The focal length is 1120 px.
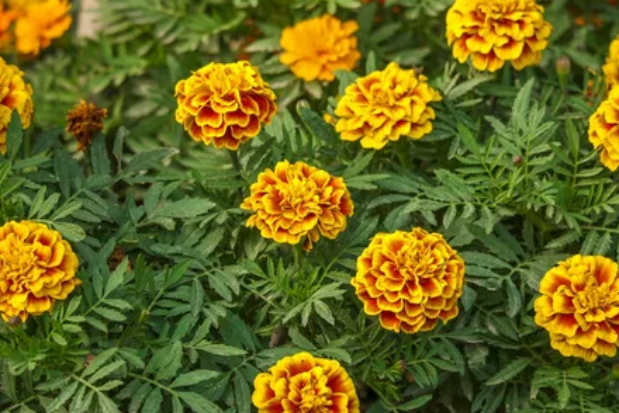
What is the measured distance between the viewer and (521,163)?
233cm

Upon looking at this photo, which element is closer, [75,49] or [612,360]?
[612,360]

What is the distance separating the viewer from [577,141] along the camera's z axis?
7.69 feet

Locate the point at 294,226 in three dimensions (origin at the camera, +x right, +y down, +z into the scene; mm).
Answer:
(-28, 39, 2160)

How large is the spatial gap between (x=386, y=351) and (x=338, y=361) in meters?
0.16

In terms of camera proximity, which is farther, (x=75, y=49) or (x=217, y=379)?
(x=75, y=49)

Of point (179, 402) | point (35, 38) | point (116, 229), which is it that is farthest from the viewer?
point (35, 38)

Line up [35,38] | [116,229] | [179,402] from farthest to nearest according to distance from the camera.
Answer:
[35,38], [116,229], [179,402]

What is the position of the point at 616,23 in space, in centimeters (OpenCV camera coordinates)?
(87, -52, 317)

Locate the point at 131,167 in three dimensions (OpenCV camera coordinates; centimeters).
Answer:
(-40, -9, 250)

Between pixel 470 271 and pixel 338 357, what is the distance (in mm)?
342

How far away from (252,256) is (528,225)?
595 mm

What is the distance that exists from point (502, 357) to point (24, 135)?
114 cm

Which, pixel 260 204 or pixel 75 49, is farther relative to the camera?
pixel 75 49

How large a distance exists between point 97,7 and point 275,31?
28.8 inches

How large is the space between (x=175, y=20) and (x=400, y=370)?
4.60ft

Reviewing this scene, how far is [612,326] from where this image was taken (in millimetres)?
2174

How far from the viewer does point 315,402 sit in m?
1.99

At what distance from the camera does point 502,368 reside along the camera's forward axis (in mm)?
2336

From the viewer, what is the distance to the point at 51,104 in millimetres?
3274

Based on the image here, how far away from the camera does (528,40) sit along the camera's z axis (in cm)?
244

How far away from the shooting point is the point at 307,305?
2199mm

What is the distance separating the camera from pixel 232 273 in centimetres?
231
